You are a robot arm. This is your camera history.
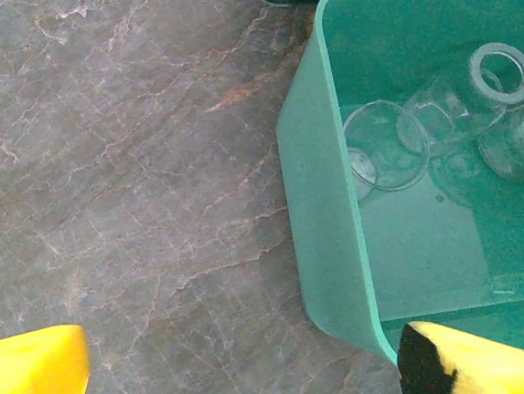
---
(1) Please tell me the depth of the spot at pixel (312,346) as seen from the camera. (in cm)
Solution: 26.7
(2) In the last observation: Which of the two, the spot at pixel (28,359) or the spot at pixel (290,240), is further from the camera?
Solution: spot at pixel (290,240)
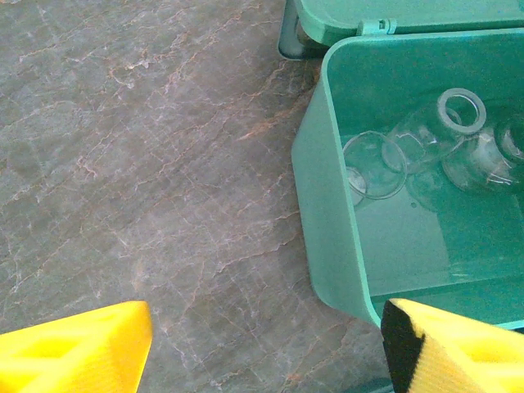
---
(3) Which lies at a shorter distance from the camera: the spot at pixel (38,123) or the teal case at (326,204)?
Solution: teal case at (326,204)
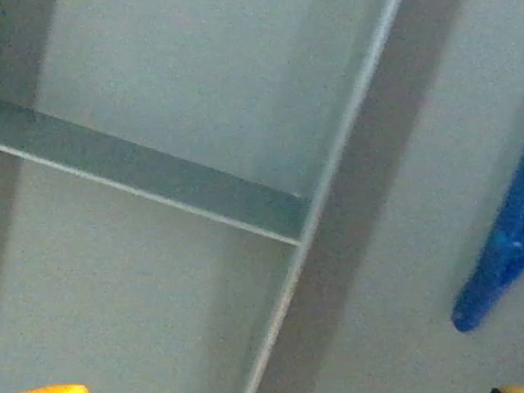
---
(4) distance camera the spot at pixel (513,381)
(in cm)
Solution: 13.2
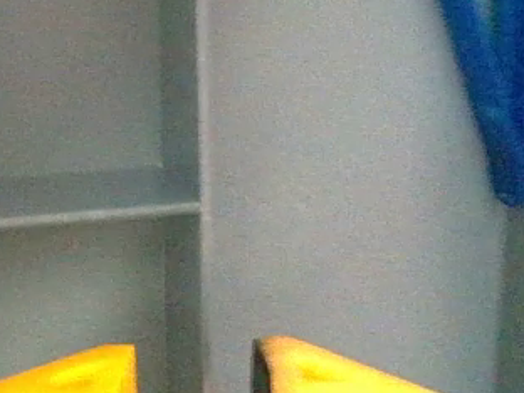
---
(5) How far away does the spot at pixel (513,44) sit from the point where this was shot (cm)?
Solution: 13.3
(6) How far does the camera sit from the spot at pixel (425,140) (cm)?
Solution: 13.8
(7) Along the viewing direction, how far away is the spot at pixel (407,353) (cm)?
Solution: 14.8
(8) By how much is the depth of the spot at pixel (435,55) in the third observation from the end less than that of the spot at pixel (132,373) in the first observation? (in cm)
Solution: 5.8
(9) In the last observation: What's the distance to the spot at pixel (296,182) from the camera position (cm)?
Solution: 12.9
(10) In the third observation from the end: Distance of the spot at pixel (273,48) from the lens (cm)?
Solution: 31.2
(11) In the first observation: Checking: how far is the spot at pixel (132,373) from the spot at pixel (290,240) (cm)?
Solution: 12.3
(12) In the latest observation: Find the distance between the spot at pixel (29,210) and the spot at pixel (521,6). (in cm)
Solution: 10.0
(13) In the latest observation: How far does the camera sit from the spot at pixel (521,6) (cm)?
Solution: 13.1
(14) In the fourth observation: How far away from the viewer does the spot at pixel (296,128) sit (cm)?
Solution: 12.6
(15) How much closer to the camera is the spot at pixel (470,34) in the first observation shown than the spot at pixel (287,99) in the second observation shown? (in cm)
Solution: 7.2
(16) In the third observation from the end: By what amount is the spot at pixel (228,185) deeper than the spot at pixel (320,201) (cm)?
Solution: 7.7
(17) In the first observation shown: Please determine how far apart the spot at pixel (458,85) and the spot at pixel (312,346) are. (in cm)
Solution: 17.0
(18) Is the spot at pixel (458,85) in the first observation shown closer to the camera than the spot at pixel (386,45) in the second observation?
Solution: no
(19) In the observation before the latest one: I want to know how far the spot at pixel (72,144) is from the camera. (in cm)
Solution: 11.1
